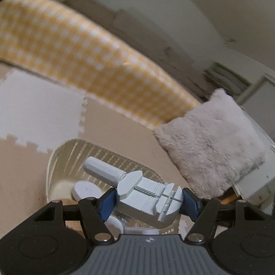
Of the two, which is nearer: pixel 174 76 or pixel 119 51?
pixel 119 51

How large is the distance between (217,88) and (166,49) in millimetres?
900

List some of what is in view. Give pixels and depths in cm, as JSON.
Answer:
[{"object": "white round container", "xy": [87, 190], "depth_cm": 24.5}, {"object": "cream slatted basket", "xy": [65, 156], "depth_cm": 22.0}]

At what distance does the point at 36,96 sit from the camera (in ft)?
1.178

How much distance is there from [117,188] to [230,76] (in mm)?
2153

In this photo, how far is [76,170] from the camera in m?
0.254

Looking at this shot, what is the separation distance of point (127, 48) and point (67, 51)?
0.610 ft

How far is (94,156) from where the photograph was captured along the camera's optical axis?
0.245 meters

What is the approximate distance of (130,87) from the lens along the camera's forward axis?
20.70 inches

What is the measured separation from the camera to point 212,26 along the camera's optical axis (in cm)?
158.1

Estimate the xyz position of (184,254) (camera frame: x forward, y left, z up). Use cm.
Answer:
(4.5, -1.7, -4.3)

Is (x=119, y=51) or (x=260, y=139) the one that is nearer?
(x=119, y=51)

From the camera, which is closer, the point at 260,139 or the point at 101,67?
the point at 101,67

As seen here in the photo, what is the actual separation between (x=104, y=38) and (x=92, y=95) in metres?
0.209

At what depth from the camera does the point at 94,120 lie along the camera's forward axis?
1.501 ft

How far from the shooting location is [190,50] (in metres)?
1.864

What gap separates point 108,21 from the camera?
1.165 meters

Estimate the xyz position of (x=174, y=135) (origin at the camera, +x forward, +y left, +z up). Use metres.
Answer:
(0.602, -0.143, 0.008)
